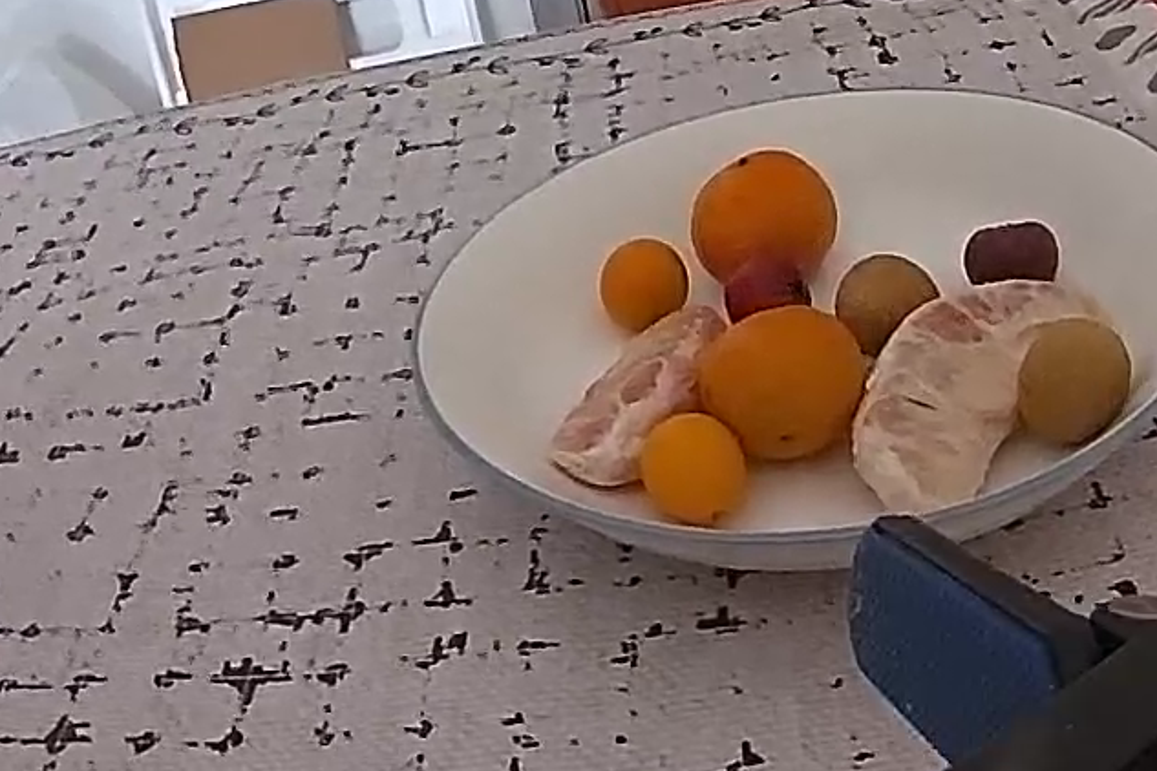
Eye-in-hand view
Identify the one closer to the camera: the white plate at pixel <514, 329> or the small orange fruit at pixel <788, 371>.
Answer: The small orange fruit.
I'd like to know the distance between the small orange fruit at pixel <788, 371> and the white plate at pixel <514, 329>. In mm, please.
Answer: 88 millimetres.
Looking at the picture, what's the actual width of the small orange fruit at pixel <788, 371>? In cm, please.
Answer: 3.6 centimetres.
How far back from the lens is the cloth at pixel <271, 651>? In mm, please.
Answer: 307 millimetres.
